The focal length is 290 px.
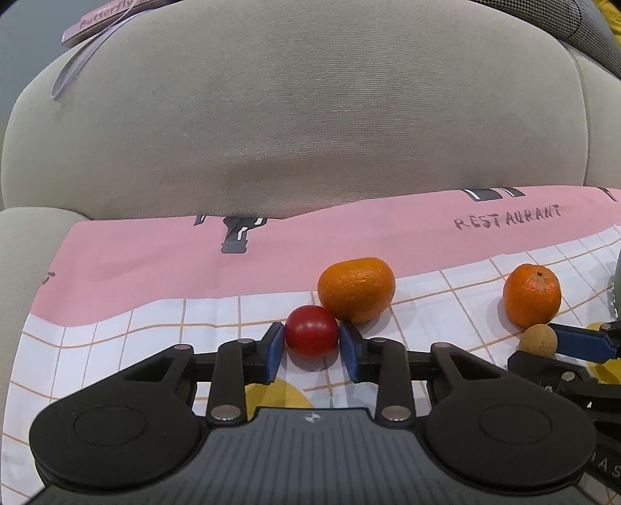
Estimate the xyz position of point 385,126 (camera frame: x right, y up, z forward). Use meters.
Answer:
(0.075, 0.136, 0.268)

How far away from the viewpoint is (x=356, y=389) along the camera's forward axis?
0.462 feet

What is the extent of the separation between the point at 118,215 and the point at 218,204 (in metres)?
0.13

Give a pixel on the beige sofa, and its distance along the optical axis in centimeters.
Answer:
[294, 116], 25.9 centimeters

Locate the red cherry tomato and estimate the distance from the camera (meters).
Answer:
(311, 330), 0.144 meters

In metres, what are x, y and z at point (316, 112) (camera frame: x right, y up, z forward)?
(0.004, 0.144, 0.259)

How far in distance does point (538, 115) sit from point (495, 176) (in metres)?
0.13

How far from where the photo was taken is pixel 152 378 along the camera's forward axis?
0.252 feet

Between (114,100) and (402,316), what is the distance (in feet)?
1.17

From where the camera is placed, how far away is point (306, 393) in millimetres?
141

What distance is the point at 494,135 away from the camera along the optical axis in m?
0.28

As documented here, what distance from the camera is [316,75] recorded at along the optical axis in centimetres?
24.5

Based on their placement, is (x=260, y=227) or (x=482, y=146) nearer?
(x=260, y=227)

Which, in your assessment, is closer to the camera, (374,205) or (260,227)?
(260,227)

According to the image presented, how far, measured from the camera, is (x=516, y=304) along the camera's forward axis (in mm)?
145

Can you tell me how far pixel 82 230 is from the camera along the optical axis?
26.0cm

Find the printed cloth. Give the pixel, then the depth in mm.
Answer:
(136, 280), 212 mm

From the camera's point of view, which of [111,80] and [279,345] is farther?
[111,80]

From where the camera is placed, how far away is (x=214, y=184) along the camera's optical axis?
0.28 m

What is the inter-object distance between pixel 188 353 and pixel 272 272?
11.5 cm
